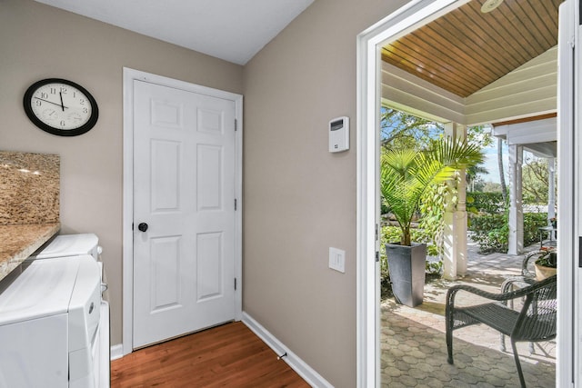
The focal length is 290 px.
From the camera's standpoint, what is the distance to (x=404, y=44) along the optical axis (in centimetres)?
148

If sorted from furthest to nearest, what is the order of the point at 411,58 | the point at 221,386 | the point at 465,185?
the point at 221,386, the point at 411,58, the point at 465,185

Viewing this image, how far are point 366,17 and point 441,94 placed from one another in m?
0.56

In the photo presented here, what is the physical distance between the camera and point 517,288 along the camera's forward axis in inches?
41.0

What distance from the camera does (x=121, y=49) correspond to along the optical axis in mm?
2115

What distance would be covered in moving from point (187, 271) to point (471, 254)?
6.77 ft

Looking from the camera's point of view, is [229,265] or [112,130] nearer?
[112,130]

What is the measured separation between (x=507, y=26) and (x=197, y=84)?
212cm

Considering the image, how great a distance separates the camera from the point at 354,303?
1562 mm

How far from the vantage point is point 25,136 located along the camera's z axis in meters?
1.81

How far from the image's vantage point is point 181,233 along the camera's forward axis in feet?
7.80

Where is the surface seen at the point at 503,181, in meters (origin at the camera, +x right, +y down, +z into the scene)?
(0.79, -0.05, 1.07)

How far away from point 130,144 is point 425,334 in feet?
7.39

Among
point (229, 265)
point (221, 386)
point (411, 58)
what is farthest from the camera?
point (229, 265)

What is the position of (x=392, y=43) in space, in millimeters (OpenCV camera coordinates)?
(532, -792, 1507)

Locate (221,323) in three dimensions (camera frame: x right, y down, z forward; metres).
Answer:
(-0.62, 1.17, 2.58)

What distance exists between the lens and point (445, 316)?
129 cm

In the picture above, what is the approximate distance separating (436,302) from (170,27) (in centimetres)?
244

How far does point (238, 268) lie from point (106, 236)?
1.10m

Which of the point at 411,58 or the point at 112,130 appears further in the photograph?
the point at 112,130

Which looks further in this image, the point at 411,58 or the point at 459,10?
the point at 411,58

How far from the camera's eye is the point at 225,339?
2338mm

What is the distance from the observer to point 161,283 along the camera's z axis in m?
2.30
